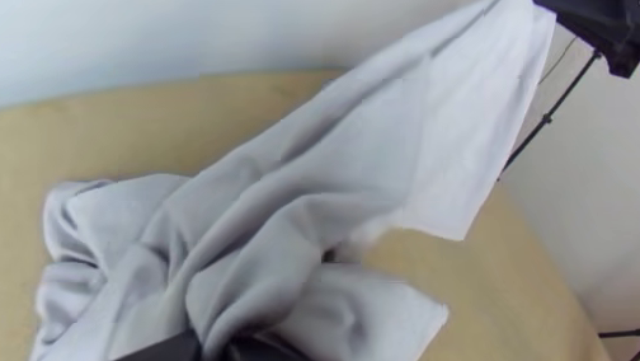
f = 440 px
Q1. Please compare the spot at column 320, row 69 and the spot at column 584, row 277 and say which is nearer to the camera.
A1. the spot at column 320, row 69

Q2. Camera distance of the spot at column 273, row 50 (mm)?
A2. 640 millimeters

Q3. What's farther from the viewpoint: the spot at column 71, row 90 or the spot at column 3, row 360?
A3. the spot at column 71, row 90

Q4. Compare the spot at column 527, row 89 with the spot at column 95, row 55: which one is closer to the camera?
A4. the spot at column 527, row 89

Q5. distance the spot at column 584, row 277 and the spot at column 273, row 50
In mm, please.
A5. 1577 millimeters

